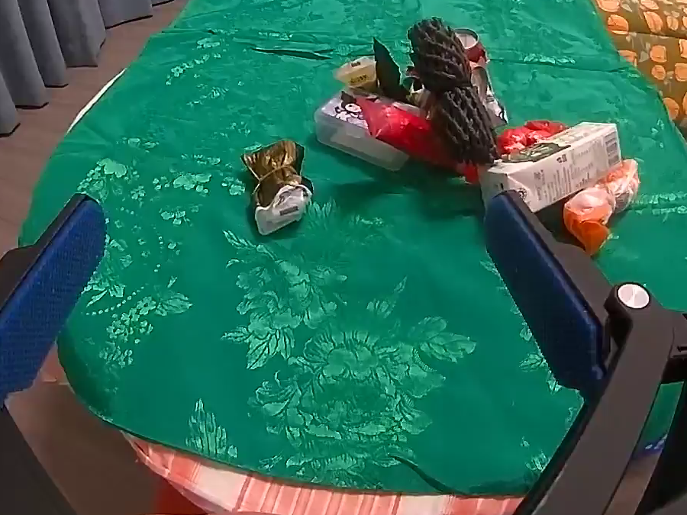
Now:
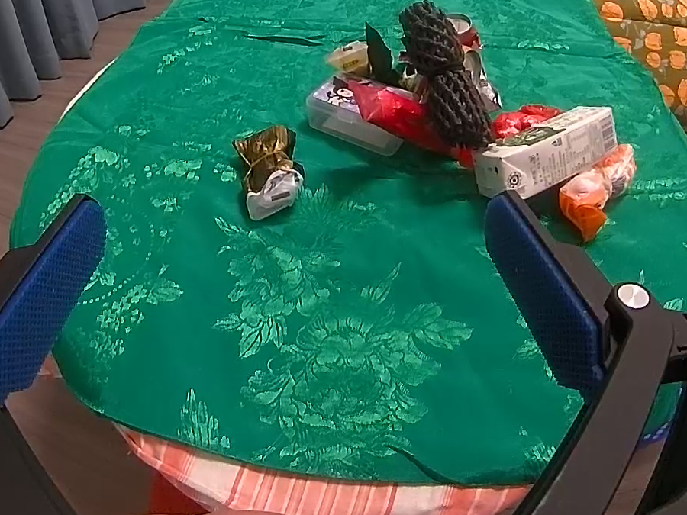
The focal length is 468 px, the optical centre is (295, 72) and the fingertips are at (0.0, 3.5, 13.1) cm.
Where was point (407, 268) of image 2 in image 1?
[413, 282]
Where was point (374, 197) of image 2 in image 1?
[381, 211]
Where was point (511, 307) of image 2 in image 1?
[516, 320]
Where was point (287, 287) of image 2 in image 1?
[294, 300]
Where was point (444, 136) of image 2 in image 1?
[451, 152]
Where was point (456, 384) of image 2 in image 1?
[460, 396]
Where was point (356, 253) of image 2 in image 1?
[363, 267]
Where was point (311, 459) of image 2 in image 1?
[316, 469]
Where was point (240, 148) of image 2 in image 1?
[248, 162]
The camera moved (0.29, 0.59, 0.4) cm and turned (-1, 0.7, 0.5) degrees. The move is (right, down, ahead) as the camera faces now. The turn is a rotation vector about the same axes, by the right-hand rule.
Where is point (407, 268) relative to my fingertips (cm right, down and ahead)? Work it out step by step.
Same point in image 1: (413, 282)
Lens distortion: too large to triangulate
Depth by eye ≈ 29.1 cm
Right of the camera ≈ 7.6 cm
Down from the camera ≈ 13.3 cm
Offset = (right, down, depth) - fingertips = (7.6, 13.3, 29.1) - (0.0, 3.5, 13.1) = (7.6, 9.8, 16.0) cm
If I closed now, would that point be between the fingertips? no
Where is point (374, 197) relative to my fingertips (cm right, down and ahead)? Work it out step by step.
Same point in image 1: (381, 211)
Lens distortion: small
Corrected for the turn = (381, 211) rotated by (1, -0.7, -0.5) degrees = (376, 201)
Parallax in y = 201 - 197 = 4 px, too small to triangulate
Depth by eye ≈ 35.3 cm
Right of the camera ≈ 6.2 cm
Down from the camera ≈ 9.8 cm
Offset = (right, down, depth) - fingertips = (6.2, 9.8, 35.3) - (0.0, 3.5, 13.1) = (6.2, 6.3, 22.2) cm
If I closed now, would that point be between the fingertips? no
